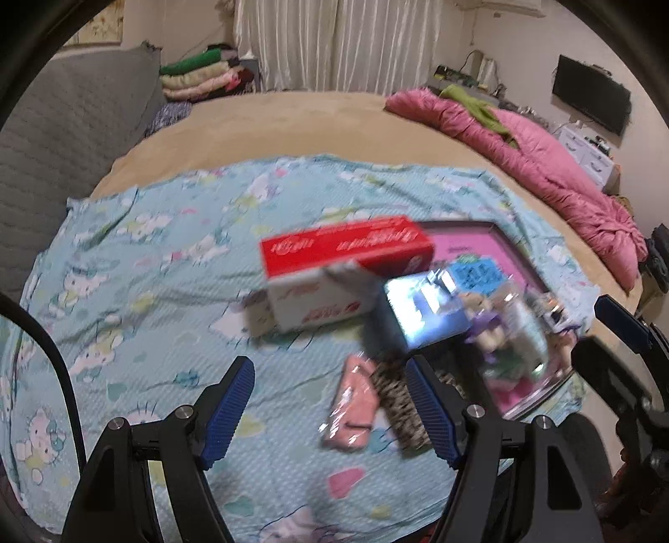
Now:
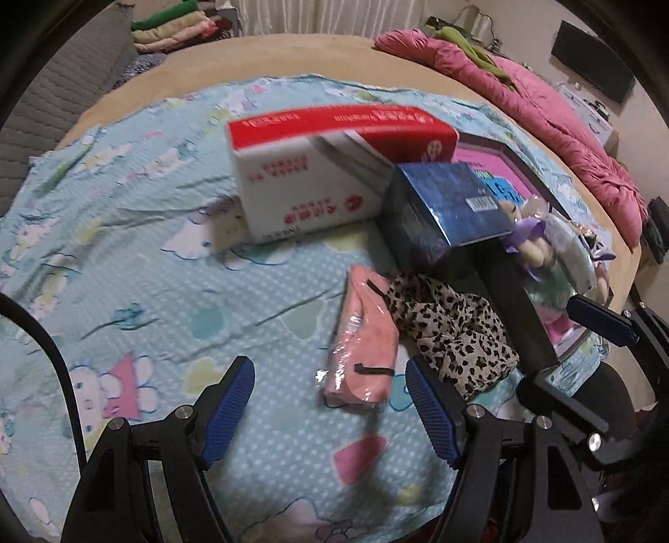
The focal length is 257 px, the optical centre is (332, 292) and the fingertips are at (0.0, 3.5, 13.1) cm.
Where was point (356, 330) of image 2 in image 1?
[348, 399]
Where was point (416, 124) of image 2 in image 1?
[400, 244]
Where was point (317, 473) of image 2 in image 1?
[317, 489]
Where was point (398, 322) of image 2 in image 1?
[378, 394]
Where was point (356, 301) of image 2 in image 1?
[350, 380]
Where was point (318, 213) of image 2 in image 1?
[328, 314]
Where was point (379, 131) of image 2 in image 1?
[370, 257]
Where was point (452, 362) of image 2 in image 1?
[411, 423]
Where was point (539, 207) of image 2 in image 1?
[510, 290]
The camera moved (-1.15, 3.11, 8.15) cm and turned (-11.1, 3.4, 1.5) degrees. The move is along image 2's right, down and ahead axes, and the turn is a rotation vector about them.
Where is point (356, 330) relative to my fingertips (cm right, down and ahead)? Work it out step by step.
Same point in image 1: (348, 399)
Lens distortion: too large to triangulate
Depth by eye: about 14.8 cm
Right of the camera = (x - centre x) * depth / focal length = (356 - 332) * 14.8 / 257 = 1.4 cm
Down from the camera = (y - centre y) * depth / focal length = (330 - 292) * 14.8 / 257 = 2.2 cm
From the fingertips = (right, down, depth) - fingertips = (1.4, 2.2, 14.8) - (0.0, 3.5, 13.1) = (1.4, -1.3, 1.7) cm
Between the fingers? no
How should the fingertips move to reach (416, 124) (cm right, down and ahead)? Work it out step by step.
Same point in image 1: (400, 244)
Lens distortion: too large to triangulate
Depth by eye: about 15.8 cm
Right of the camera: about 6.4 cm
Down from the camera: about -12.8 cm
From the fingertips = (right, down, depth) - fingertips = (6.4, -12.8, 15.8) - (0.0, 3.5, 13.1) = (6.4, -16.3, 2.7) cm
Between the fingers? no
